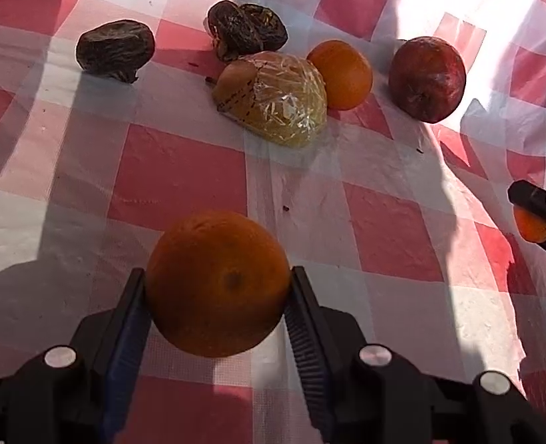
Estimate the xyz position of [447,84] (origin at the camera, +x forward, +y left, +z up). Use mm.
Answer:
(275, -133, 98)

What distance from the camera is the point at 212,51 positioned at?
0.240 m

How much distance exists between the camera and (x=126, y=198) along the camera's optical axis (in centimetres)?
15.0

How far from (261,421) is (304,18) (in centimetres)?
27.8

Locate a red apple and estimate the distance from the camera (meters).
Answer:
(427, 79), 0.274 meters

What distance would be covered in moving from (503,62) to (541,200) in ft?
0.635

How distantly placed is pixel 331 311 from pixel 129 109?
0.446ft

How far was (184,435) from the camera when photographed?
11.0 centimetres

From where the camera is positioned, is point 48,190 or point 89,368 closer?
point 89,368

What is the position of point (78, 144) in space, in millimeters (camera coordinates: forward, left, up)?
(154, 80, 31)

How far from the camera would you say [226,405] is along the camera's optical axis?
0.122 meters

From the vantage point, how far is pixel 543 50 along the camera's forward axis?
0.335 metres

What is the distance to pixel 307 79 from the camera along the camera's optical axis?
0.204 m

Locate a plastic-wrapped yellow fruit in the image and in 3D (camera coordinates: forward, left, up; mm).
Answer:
[275,99], at (194, -2, 60)

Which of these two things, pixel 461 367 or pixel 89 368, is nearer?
pixel 89 368

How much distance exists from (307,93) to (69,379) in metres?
0.173

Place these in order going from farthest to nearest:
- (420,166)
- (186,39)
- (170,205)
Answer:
(420,166) > (186,39) > (170,205)

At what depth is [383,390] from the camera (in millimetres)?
72

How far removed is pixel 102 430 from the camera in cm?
6.4
